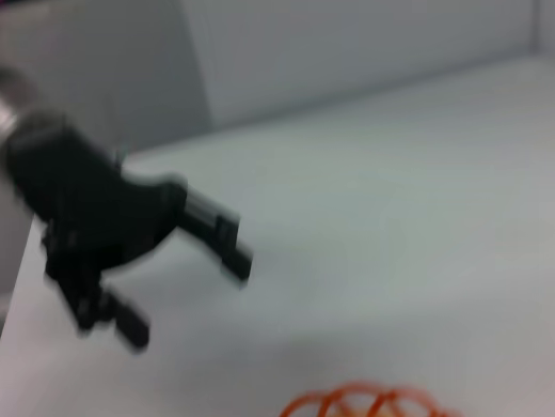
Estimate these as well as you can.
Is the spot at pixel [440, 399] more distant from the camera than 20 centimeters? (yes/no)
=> yes
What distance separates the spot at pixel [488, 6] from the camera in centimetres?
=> Looking through the camera, the spot at pixel [488, 6] is about 72.5 centimeters away.
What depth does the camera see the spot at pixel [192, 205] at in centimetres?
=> The spot at pixel [192, 205] has a depth from the camera of 43.2 centimeters.
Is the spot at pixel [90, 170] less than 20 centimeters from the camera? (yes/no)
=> no
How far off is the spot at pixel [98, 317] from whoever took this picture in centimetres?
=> The spot at pixel [98, 317] appears at a camera distance of 37.0 centimeters.
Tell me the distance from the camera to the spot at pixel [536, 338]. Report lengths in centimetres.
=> From the viewpoint of this photo, the spot at pixel [536, 338] is 39.4 centimeters away.
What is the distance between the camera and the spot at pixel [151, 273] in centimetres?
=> The distance from the camera to the spot at pixel [151, 273] is 53.5 centimeters.
